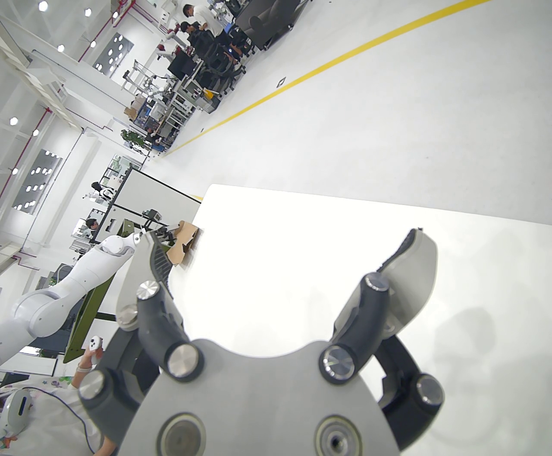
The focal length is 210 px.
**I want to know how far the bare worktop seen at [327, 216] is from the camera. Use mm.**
~360 millimeters

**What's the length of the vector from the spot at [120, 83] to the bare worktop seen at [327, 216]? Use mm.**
~6811 millimeters

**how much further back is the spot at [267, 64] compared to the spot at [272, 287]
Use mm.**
~2648 millimeters

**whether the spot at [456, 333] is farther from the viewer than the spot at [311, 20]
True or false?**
false

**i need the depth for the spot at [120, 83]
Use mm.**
~4906 millimeters

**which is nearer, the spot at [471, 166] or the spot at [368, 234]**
the spot at [368, 234]

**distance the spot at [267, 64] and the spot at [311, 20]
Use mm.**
~803 millimeters

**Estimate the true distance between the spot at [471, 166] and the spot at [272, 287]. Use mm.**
~903 millimeters

